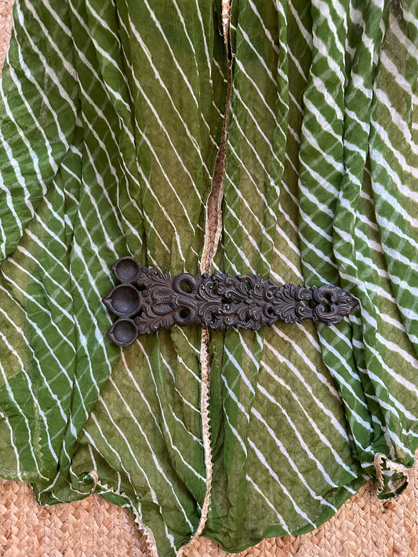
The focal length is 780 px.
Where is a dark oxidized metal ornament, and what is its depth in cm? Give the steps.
Position in the image: (213, 302)
Edges: (103, 299), (357, 304)
Span in the image = √((357 − 103)² + (304 − 299)²) = 254 px
True span ≈ 30.0 cm
Depth = focal length × true span / span in the image = 780 × 30.0 / 254 = 92.1 cm
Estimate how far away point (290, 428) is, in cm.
93.4
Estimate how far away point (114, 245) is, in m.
0.93
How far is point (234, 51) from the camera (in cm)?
92.8
